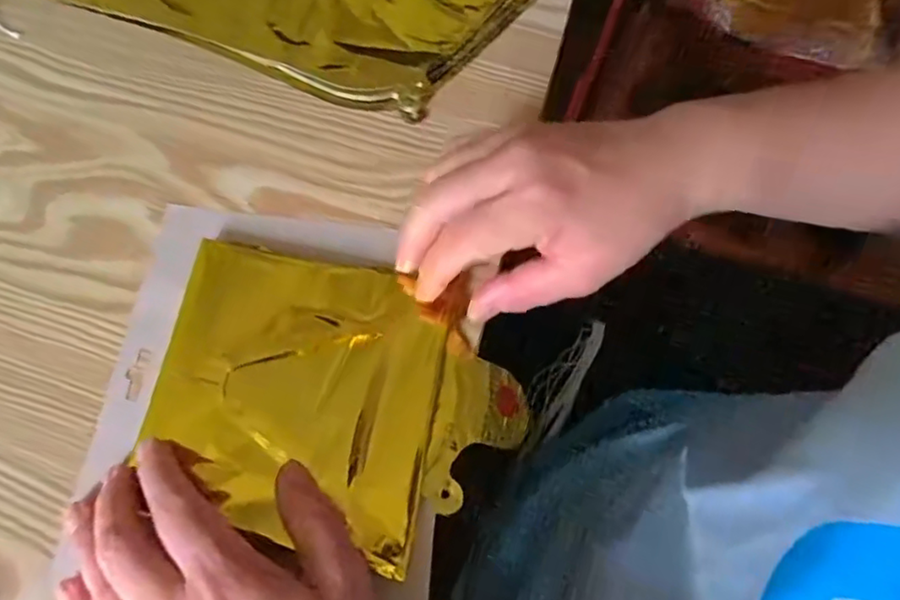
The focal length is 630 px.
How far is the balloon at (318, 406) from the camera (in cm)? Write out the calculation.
Edges: (174, 321), (524, 435)
Real size: about 17.9 cm
Size in pixels = sqrt((524 - 174)^2 + (435 - 321)^2) = 368 px
Distance = focal length * real size / size in pixels = 630 * 17.9 / 368 = 30.6 cm
